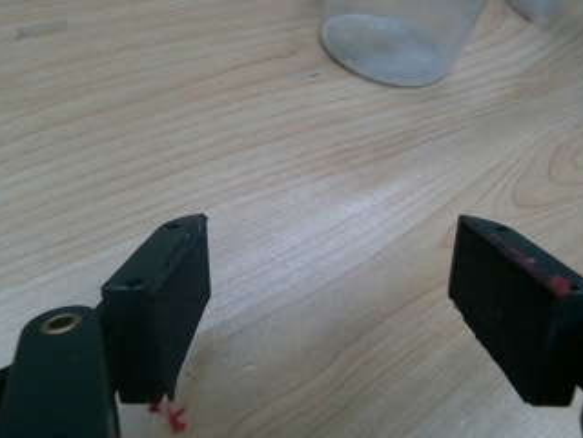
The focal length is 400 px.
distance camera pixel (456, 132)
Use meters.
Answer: 0.19
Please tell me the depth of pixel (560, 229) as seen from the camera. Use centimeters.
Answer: 16
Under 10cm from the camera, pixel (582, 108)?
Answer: no
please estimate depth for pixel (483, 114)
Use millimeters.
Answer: 203
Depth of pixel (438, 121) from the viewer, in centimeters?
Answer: 19
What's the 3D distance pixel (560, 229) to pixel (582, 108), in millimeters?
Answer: 104
